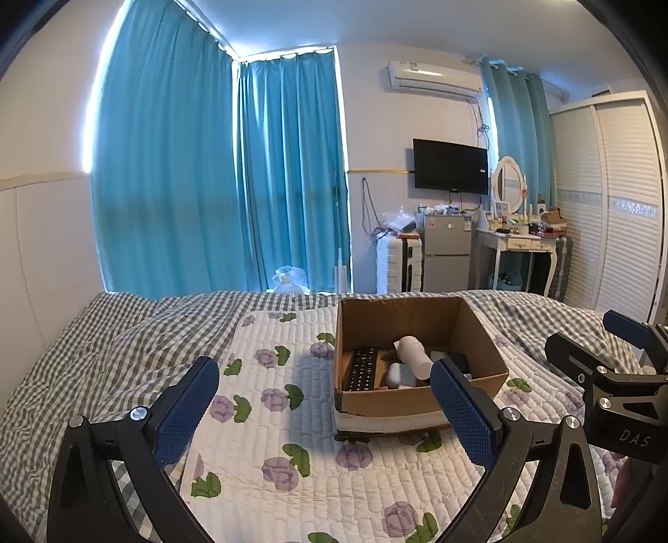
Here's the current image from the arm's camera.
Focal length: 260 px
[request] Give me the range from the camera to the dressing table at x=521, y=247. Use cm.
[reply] 156.4 centimetres
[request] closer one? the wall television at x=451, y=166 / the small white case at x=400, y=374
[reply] The small white case
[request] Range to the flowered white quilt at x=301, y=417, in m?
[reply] 0.318 metres
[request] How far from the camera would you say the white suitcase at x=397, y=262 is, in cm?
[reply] 176.1 centimetres
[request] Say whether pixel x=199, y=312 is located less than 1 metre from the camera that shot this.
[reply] Yes
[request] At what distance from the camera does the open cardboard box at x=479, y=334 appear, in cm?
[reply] 32.6 centimetres
